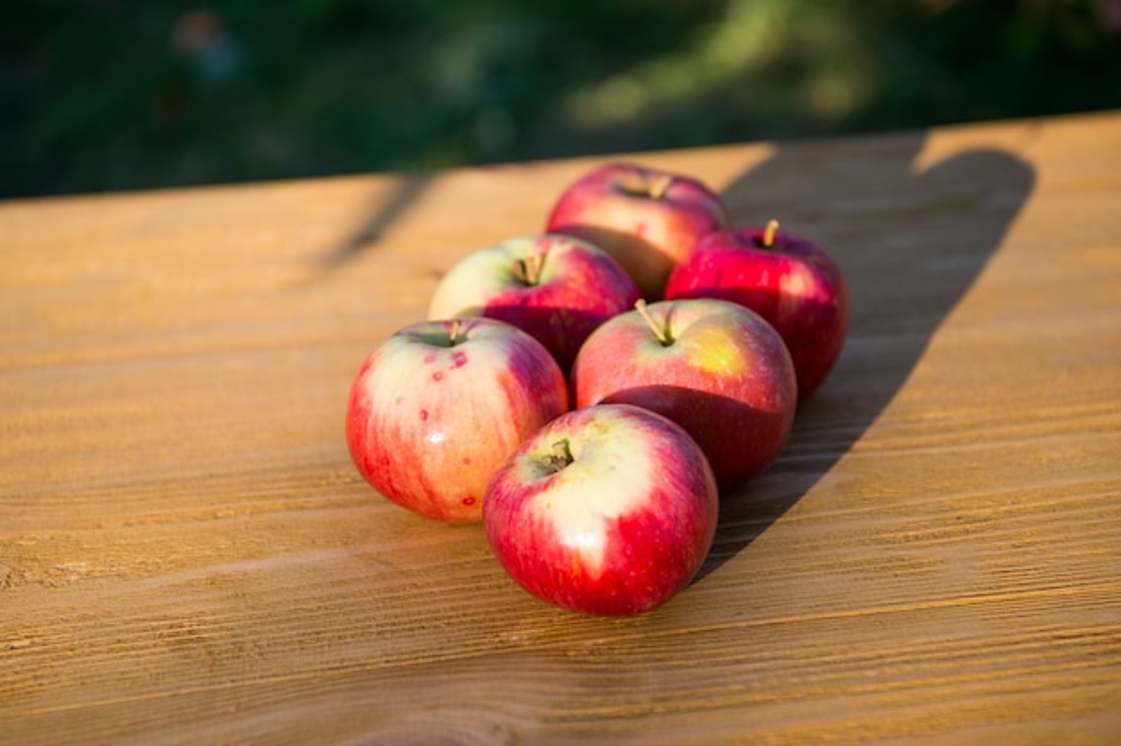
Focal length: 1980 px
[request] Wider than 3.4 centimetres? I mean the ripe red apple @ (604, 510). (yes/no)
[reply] Yes.
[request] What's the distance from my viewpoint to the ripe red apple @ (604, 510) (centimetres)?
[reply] 59.7
